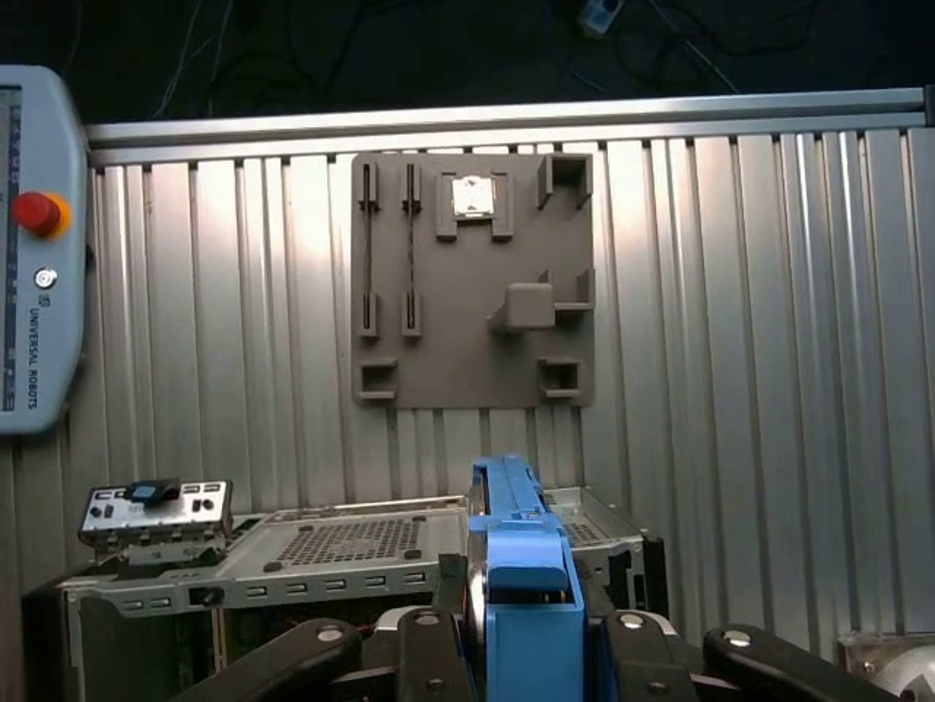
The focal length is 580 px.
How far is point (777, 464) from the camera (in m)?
0.506
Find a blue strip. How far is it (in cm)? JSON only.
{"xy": [514, 549], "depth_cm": 12.5}
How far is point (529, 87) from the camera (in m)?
1.332
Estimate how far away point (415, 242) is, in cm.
49.1
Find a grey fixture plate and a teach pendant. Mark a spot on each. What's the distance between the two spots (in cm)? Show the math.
Grey fixture plate: at (475, 280), depth ≈ 49.4 cm
Teach pendant: at (37, 249), depth ≈ 45.4 cm
Difference in the image plane ≈ 34.9 cm
Depth difference = 49.4 - 45.4 = 4.0 cm
Total distance = sqrt(difference in the image plane^2 + depth difference^2) = sqrt(34.9^2 + 4.0^2) = 35.1 cm
